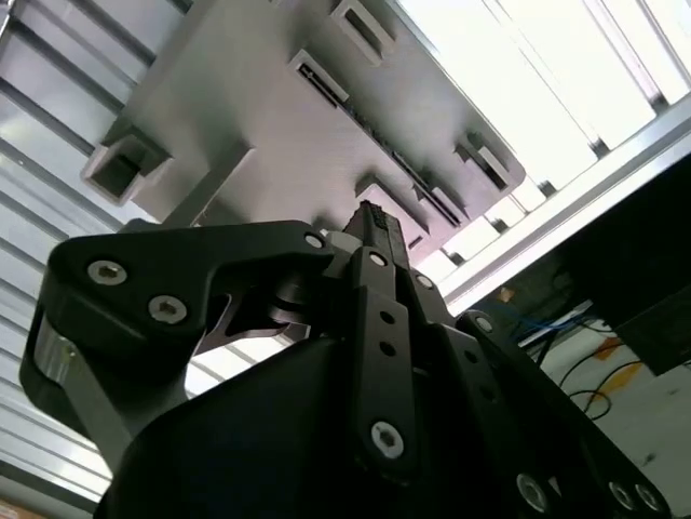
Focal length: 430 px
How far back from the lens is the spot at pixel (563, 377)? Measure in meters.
The camera's distance to the spot at pixel (563, 377) comes out to 1.349 m.
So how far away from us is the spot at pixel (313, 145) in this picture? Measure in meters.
In this image, the depth of the spot at pixel (313, 145) is roughly 0.275 m.
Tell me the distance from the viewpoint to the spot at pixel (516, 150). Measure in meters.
The camera sees the spot at pixel (516, 150) at a depth of 0.278 m.
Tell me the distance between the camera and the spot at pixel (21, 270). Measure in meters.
The z-distance from the camera to the spot at pixel (21, 270) is 0.345 m.
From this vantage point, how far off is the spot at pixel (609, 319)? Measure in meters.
From the look of it, the spot at pixel (609, 319) is 0.976 m from the camera.
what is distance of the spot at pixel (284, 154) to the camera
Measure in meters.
The camera is separated from the spot at pixel (284, 154) by 0.279 m.
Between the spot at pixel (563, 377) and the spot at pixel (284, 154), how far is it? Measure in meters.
The distance of the spot at pixel (284, 154) from the spot at pixel (563, 377) is about 1.374 m.
